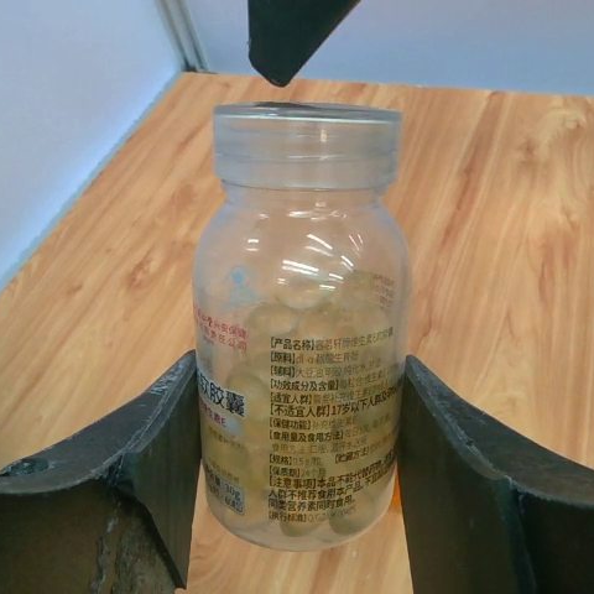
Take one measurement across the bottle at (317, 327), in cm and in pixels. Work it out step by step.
True size ~ 4.5 cm
Endpoints: (196, 327), (407, 327)
Apparent size = 407 - 196 = 211 px
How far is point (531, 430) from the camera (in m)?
0.40
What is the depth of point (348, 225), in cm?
10.2
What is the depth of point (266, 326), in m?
0.10
